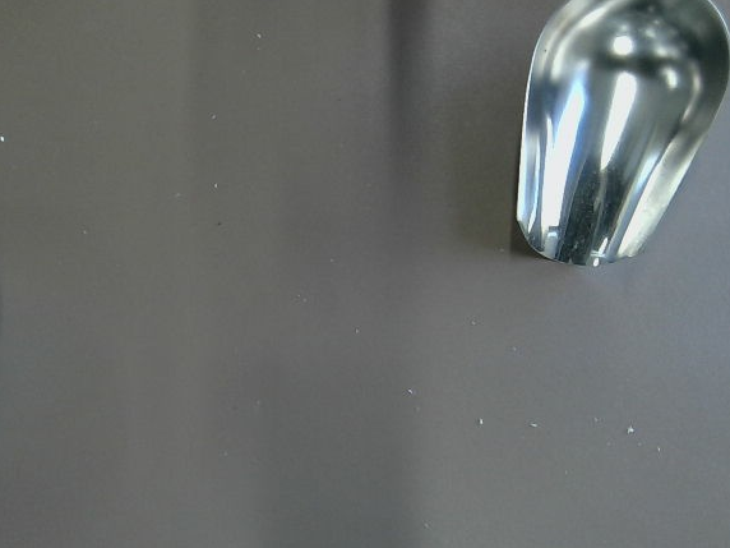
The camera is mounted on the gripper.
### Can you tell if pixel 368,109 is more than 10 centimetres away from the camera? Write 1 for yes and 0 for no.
1

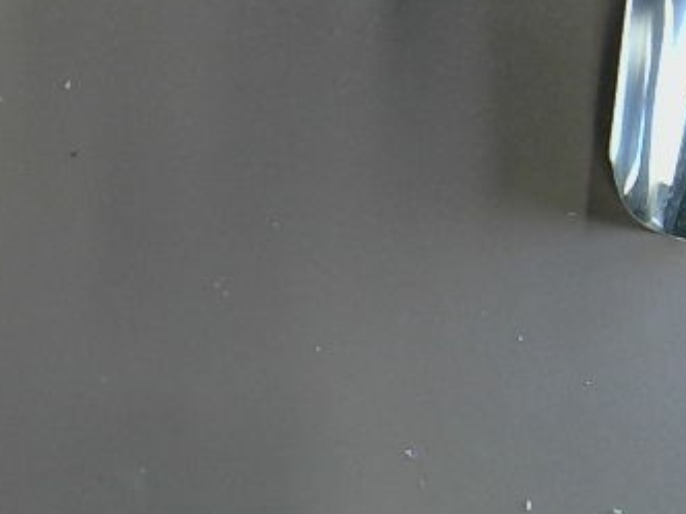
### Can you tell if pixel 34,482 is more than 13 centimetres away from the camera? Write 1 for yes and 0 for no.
1

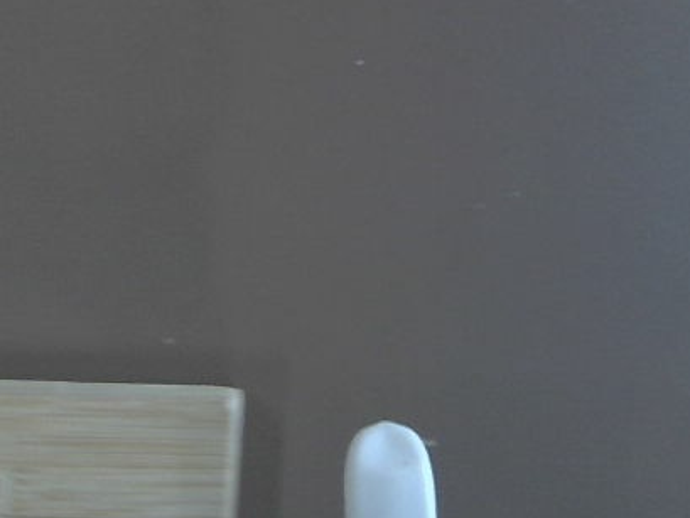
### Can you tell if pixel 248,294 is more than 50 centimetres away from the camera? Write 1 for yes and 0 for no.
0

